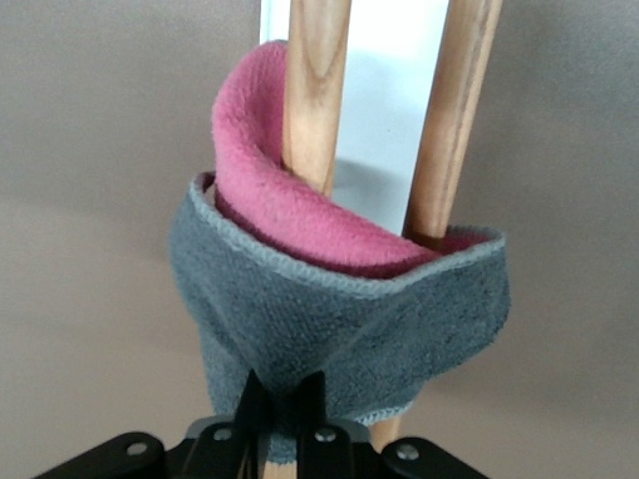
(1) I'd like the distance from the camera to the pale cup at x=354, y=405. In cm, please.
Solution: Not in the image.
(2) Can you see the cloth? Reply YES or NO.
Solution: YES.
